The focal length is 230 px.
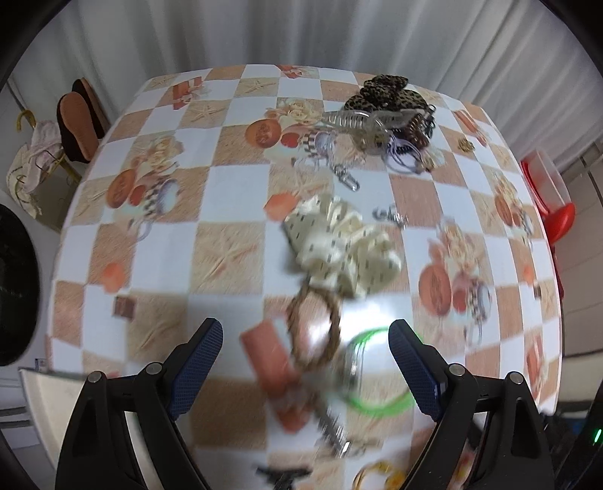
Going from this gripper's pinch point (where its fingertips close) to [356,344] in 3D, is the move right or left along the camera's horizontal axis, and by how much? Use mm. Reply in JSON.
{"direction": "right", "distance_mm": 42}

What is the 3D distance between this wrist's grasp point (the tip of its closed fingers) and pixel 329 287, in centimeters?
4.8

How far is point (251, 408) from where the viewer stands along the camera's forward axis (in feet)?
0.493

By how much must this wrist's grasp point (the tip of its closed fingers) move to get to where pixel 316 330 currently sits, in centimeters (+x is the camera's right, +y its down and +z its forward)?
(0.9, 2.2, 4.5)

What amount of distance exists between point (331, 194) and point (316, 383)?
6.65 inches

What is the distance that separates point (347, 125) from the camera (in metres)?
0.244

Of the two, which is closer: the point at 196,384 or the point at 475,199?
the point at 196,384

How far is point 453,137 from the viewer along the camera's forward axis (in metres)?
0.284

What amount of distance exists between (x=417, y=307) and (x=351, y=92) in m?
0.315

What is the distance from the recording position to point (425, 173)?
0.801ft

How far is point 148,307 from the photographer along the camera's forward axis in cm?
16.4

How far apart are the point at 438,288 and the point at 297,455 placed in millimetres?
197

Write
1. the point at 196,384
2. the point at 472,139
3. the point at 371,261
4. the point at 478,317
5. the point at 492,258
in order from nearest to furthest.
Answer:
the point at 196,384
the point at 371,261
the point at 478,317
the point at 492,258
the point at 472,139

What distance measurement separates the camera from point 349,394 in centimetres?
16.1

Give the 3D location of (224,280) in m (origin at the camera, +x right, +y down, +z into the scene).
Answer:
(-0.064, 0.019, 0.180)

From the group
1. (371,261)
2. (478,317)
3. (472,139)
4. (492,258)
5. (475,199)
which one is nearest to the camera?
(371,261)

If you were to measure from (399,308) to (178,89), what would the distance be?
1.423 feet

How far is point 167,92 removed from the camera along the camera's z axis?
0.258 m

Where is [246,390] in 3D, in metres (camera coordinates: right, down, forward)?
(-0.045, 0.102, 0.155)

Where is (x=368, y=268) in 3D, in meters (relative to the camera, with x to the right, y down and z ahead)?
(0.046, 0.008, 0.163)

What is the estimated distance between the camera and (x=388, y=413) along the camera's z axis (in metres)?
0.156

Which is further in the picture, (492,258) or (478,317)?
(492,258)

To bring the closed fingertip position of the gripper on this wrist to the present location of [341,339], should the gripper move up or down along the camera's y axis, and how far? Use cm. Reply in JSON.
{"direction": "down", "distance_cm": 3.0}

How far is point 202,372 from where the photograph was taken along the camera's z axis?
0.085m

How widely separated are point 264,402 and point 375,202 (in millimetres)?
206

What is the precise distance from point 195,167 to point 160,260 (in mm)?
104

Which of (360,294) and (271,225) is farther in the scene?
(271,225)
